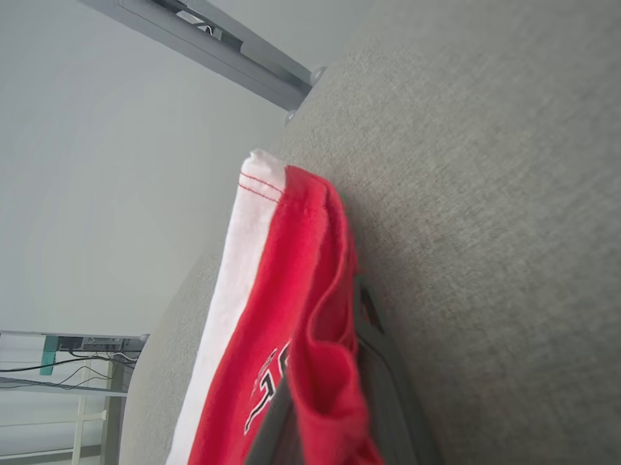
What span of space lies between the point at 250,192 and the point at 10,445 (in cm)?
238.5

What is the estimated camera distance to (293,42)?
0.487 m

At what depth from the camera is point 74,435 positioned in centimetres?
177.2

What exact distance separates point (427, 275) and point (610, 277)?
47 millimetres

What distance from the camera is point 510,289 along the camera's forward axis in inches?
3.01

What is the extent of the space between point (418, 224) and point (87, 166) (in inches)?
25.22

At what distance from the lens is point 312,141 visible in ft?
0.627

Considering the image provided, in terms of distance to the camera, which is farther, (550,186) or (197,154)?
(197,154)

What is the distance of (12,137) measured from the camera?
0.519 m

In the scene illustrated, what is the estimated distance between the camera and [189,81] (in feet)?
1.629

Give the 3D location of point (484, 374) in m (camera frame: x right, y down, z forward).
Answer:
(0.045, 0.037, 0.076)

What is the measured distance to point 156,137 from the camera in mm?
560

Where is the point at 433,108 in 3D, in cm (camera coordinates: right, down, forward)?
(4.5, -4.5, 11.6)

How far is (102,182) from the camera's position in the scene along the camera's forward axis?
61.4 centimetres

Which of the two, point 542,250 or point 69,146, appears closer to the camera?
point 542,250

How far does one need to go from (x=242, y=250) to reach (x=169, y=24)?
427mm

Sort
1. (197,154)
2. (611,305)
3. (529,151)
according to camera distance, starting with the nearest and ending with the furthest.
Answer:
(611,305)
(529,151)
(197,154)

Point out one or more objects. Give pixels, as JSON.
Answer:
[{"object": "red cloth", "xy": [290, 310]}]
